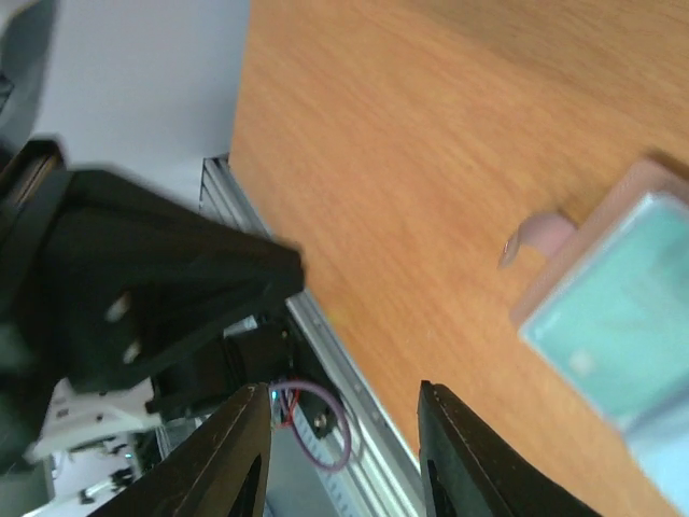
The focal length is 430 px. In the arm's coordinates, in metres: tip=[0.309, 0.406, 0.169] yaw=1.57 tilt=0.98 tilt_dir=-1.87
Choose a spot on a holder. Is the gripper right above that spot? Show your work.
Holder: pixel (635, 292)
Where the gripper would land: (627, 297)
Offset right in the image ≈ 0.003 m
Offset up in the image ≈ 0.003 m
Image right, in the arm's axes = (cos(yaw), sin(yaw)) = (cos(1.57), sin(1.57)) = (0.001, 1.000)
Image up, in the arm's axes = (-sin(yaw), cos(yaw)) = (-1.000, 0.001)
Move = offset right × image right + offset up × image up = 0.003 × (0.001, 1.000) + 0.003 × (-1.000, 0.001) = (-0.003, 0.003) m
Target = tip + move = (0.309, 0.406) + (-0.003, 0.003) = (0.306, 0.409) m
Distance to move = √((-0.003)² + 0.003²) = 0.004 m
Lined up (within 0.02 m)? 0.004 < 0.02, so yes
